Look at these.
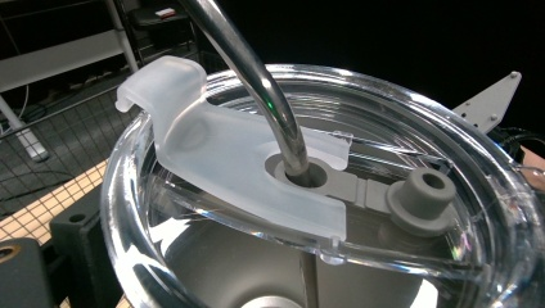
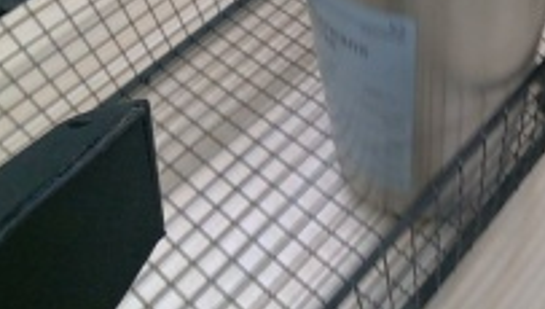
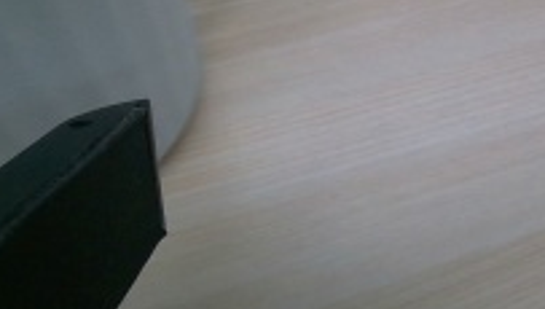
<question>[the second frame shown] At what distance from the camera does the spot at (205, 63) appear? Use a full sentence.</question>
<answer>The photo places the spot at (205, 63) at a depth of 0.36 m.</answer>
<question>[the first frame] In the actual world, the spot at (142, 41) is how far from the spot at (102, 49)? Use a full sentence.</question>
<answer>The spot at (142, 41) and the spot at (102, 49) are 0.31 m apart.</answer>
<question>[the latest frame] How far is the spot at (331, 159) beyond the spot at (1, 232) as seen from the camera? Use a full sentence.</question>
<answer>Behind the spot at (1, 232), at a greater camera distance, sits the spot at (331, 159), by 0.10 m.</answer>
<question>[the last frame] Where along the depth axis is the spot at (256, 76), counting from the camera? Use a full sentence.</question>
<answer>The spot at (256, 76) is at a depth of 0.18 m.</answer>
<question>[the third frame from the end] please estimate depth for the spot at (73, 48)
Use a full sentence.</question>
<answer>In camera coordinates, the spot at (73, 48) has a depth of 1.72 m.</answer>
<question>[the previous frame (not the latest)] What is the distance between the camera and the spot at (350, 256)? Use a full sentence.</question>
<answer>Along the camera's viewing axis, the spot at (350, 256) is 0.28 m out.</answer>
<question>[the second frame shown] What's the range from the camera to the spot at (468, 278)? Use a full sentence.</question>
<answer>Along the camera's viewing axis, the spot at (468, 278) is 0.26 m out.</answer>
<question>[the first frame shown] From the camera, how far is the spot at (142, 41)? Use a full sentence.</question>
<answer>Along the camera's viewing axis, the spot at (142, 41) is 2.06 m out.</answer>
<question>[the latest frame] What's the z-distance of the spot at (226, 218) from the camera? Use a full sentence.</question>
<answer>The estimated depth of the spot at (226, 218) from the camera is 0.16 m.</answer>
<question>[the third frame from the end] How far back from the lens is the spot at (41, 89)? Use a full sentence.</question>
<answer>The distance between the lens and the spot at (41, 89) is 1.85 m.</answer>
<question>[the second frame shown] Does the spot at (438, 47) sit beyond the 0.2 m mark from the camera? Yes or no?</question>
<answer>no</answer>
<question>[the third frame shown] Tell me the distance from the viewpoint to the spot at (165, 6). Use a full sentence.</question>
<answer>The photo places the spot at (165, 6) at a depth of 0.13 m.</answer>
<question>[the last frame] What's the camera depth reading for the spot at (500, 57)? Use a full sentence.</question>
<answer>From where the picture was taken, the spot at (500, 57) is about 0.17 m away.</answer>
